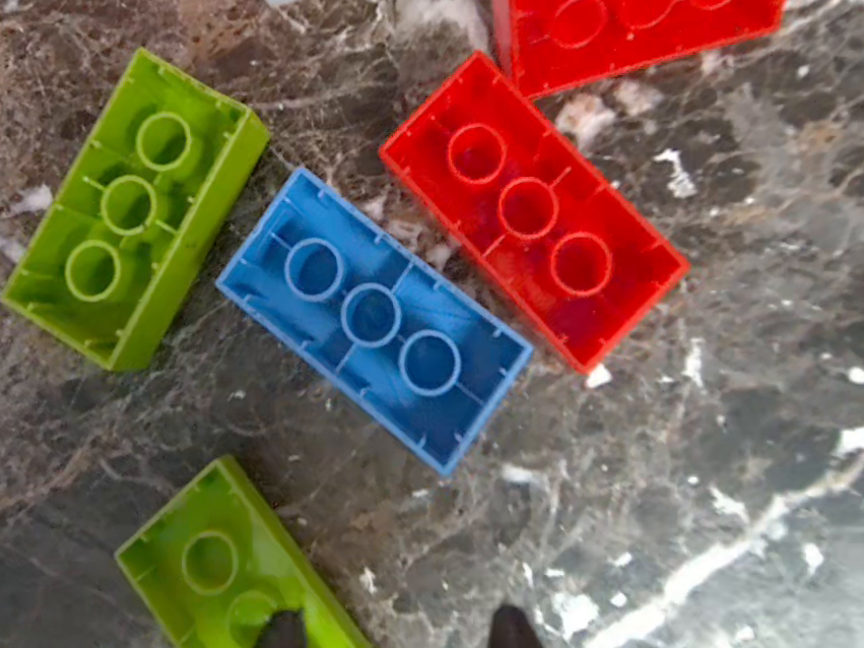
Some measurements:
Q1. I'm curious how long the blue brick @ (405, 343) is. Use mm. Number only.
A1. 65

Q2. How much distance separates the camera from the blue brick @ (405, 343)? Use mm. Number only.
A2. 148

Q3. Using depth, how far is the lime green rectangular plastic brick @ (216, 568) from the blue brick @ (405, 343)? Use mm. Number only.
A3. 67

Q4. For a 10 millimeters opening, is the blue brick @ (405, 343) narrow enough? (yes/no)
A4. no

